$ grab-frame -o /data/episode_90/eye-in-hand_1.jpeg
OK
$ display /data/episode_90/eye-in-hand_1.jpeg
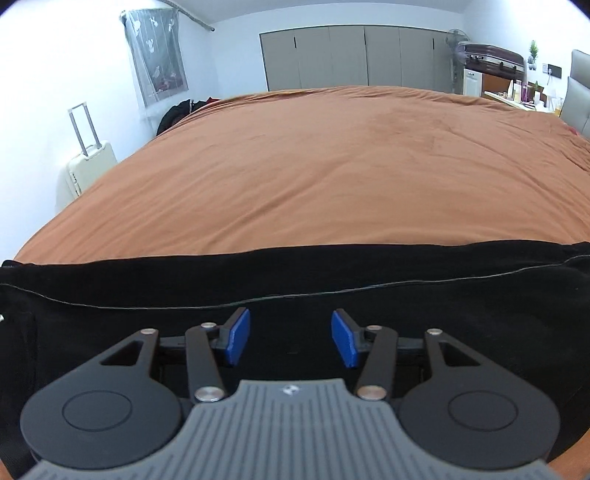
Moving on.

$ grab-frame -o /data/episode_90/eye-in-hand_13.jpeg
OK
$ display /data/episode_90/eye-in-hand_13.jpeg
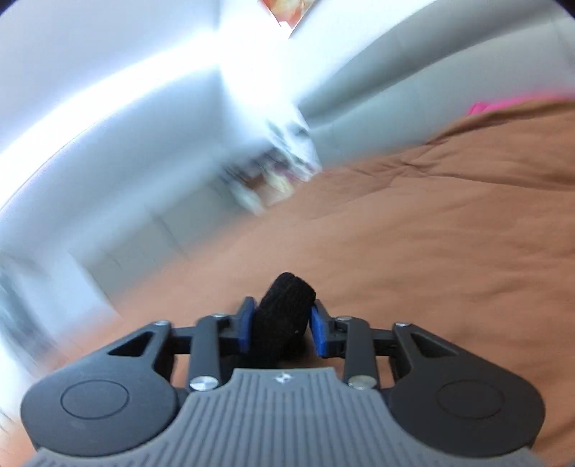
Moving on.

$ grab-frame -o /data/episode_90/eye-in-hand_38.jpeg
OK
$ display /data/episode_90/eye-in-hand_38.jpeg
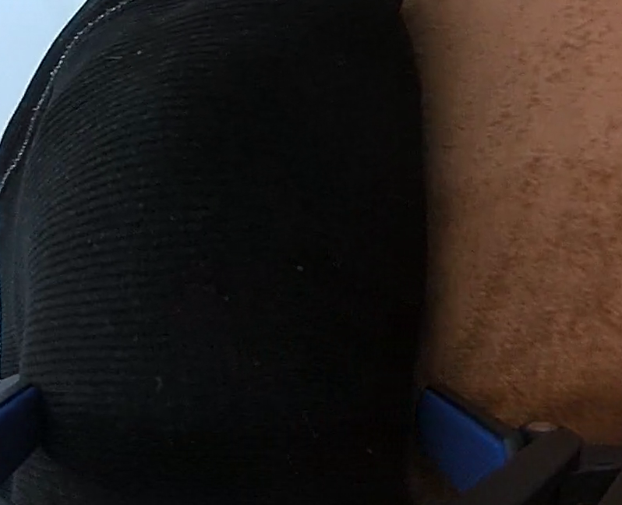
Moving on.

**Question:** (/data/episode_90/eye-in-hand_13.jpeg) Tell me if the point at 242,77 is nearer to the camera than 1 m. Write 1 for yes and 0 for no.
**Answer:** 0

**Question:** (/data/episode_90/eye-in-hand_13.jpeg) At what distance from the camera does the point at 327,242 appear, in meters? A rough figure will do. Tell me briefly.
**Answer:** Close to 0.5 m.

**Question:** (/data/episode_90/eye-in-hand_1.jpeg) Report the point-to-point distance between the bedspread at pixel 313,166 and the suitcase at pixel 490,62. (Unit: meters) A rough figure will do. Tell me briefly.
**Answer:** About 2.3 m, straight-line.

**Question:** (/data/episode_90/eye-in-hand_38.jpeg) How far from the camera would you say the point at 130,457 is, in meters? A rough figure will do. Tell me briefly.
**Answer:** Estimated at 0.1 m.

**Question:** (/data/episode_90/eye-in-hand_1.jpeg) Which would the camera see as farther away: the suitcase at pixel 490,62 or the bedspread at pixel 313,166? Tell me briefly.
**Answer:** The suitcase, it's more distant.

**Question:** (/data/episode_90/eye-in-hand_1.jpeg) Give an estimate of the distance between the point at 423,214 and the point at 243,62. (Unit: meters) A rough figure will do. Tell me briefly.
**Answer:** Looks like 3.7 m.

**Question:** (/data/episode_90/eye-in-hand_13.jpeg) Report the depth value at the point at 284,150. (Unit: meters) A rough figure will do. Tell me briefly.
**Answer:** It's about 2.4 m away.

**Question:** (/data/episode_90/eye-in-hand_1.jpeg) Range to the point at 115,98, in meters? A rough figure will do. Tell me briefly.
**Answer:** About 1.6 m.

